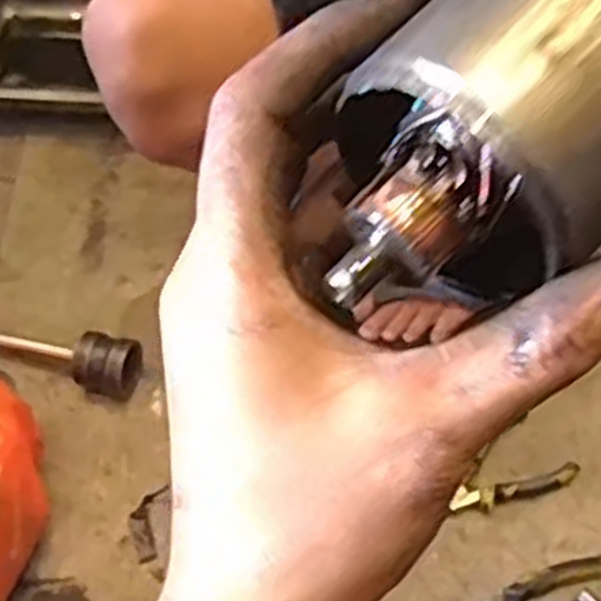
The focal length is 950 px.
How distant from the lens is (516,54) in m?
0.182

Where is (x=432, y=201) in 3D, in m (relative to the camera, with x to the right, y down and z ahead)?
(0.026, -0.019, 0.193)

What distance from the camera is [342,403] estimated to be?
198 mm

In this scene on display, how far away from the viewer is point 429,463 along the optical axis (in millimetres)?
194

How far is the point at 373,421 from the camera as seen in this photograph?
0.646 feet

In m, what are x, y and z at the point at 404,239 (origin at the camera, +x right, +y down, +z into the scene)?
(0.020, -0.011, 0.191)

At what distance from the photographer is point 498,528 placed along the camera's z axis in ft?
2.688

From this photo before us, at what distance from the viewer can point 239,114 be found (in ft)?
0.672

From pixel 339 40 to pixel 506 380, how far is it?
8.0 cm

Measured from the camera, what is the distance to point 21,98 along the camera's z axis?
109.7 centimetres

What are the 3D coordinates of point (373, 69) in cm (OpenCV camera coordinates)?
(1.4, -4.4, 19.4)

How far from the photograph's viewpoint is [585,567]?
31.37 inches

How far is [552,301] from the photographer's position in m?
0.191
